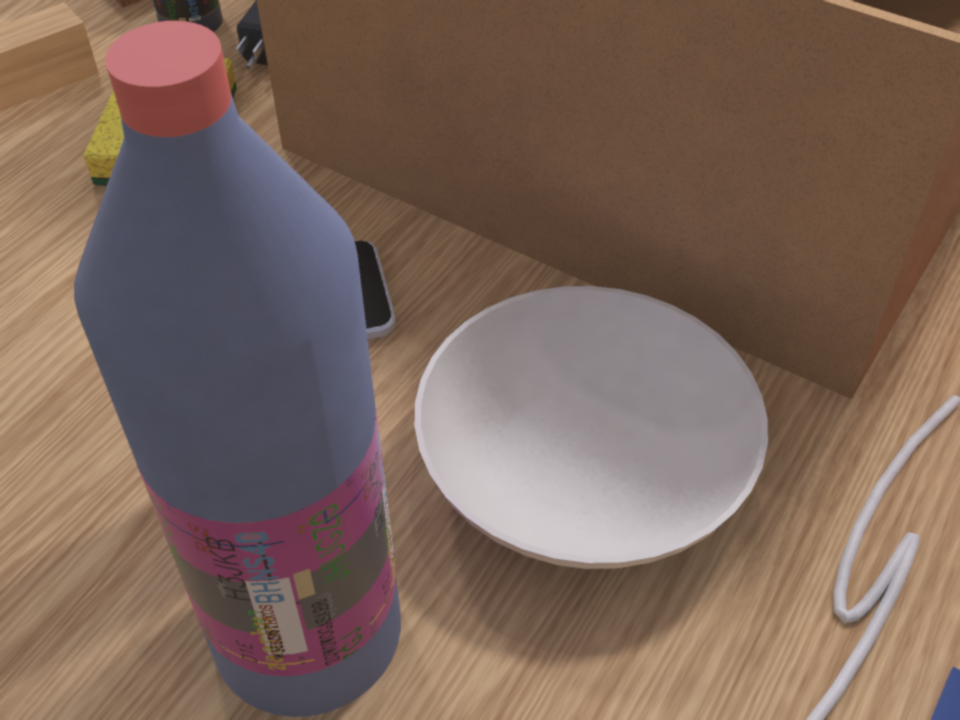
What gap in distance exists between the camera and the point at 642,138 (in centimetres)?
58.6

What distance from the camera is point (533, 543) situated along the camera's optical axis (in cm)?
54.5

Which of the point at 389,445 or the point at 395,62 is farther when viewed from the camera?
the point at 395,62

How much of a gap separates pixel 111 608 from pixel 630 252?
0.331 meters

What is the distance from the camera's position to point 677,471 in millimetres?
585

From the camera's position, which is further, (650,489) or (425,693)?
(650,489)

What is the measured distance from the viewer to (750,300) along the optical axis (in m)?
0.617

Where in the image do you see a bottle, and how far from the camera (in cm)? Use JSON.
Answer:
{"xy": [242, 381], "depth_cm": 33.6}

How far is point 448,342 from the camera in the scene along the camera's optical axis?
0.592 m

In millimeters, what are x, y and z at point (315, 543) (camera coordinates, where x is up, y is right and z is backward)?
(-66, -59, -411)

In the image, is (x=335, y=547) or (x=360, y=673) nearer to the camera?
(x=335, y=547)

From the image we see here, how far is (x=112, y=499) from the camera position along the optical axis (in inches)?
22.94

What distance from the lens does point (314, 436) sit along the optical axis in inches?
14.59

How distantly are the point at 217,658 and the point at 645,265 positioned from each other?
0.314 meters

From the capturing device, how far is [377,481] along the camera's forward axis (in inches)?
16.98

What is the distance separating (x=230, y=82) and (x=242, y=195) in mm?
510

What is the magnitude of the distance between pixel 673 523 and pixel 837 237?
16.0 cm

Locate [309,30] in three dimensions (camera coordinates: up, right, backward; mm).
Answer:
(194, -101, -676)
